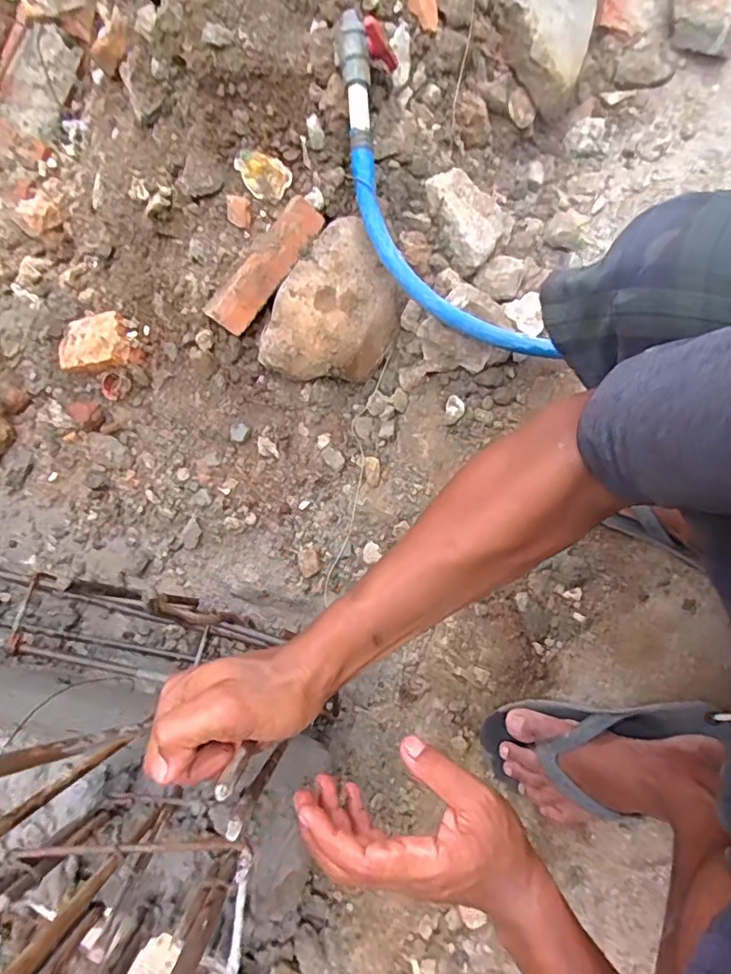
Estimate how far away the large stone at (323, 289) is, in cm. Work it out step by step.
Edges: (359, 220), (281, 375)
True span ~ 22.9 cm
Apparent span = sqrt((359 - 281)**2 + (375 - 220)**2) = 174 px
Focal length ~ 550 px
Distance from the camera = focal length * true span / apparent span = 550 * 22.9 / 174 = 72.4 cm
